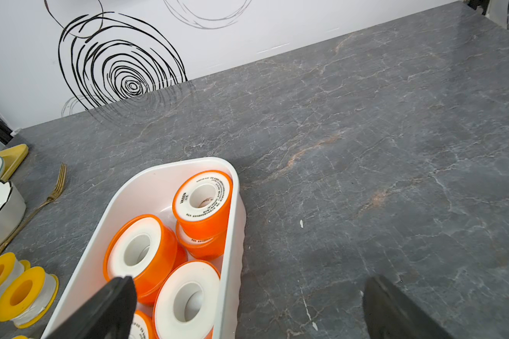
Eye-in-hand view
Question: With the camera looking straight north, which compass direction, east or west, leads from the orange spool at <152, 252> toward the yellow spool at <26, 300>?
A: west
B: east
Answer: A

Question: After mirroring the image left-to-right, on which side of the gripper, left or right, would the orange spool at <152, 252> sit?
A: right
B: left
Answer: A

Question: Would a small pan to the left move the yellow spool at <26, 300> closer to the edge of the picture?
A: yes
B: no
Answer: B

